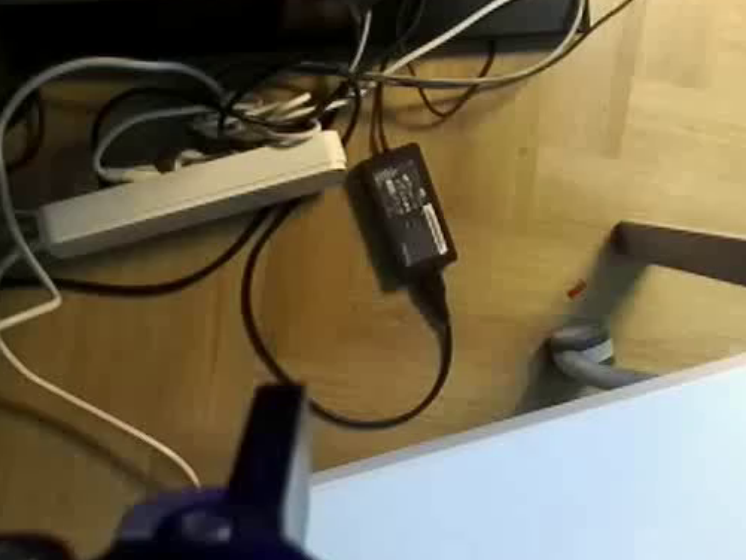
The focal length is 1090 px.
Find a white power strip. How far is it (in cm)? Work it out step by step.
Pixel: (259, 177)
Opposite edges: (37, 238), (345, 153)
Span in pixels = sqrt((345 - 37)^2 + (238 - 153)^2) = 320 px
Physical span: about 31.6 cm
Distance from the camera = focal length * physical span / span in pixels = 1090 * 31.6 / 320 = 107.6 cm
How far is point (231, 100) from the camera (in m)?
1.12
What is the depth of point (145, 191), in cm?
109.1
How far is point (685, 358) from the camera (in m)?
1.26
